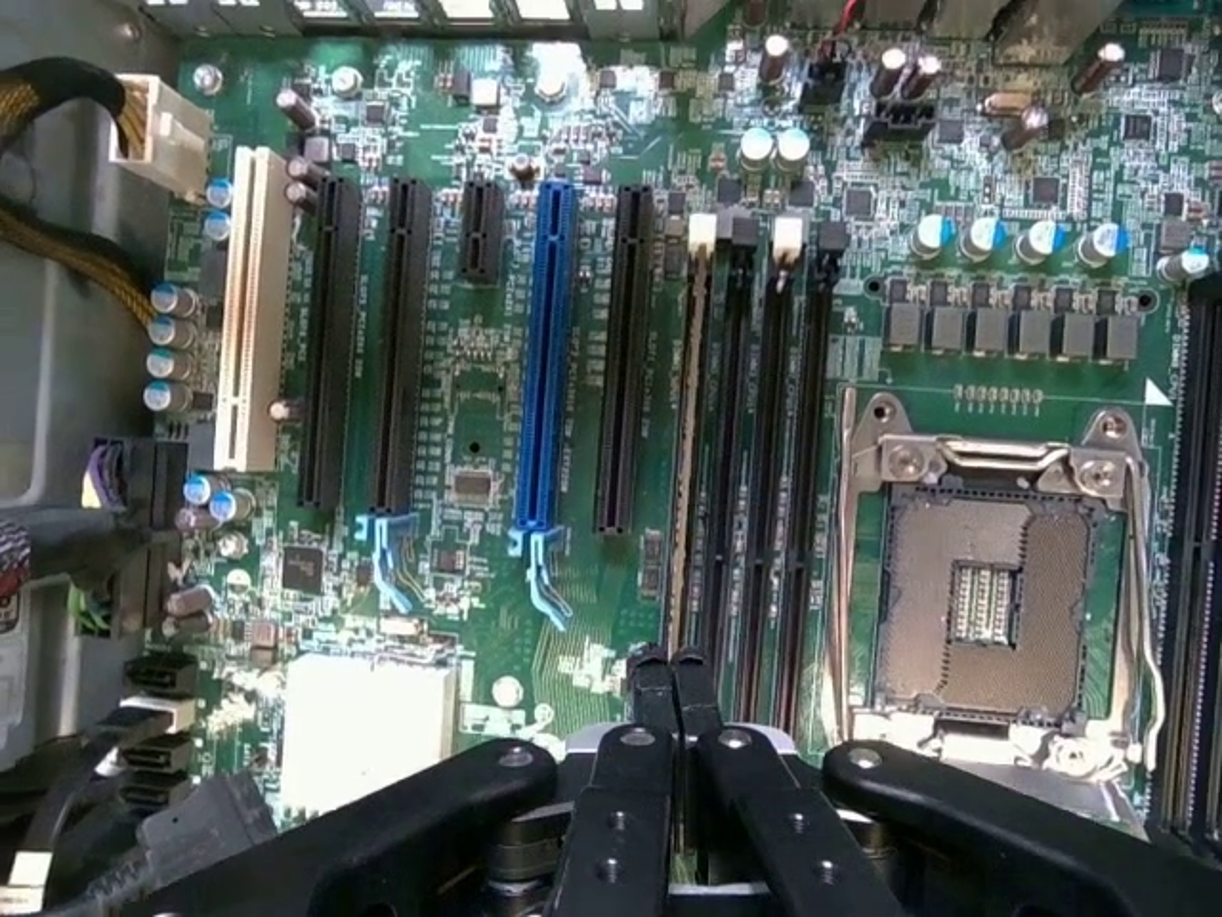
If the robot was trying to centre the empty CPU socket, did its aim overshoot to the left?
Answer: yes
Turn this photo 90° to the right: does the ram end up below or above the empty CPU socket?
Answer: above
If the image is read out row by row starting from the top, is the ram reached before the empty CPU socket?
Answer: yes
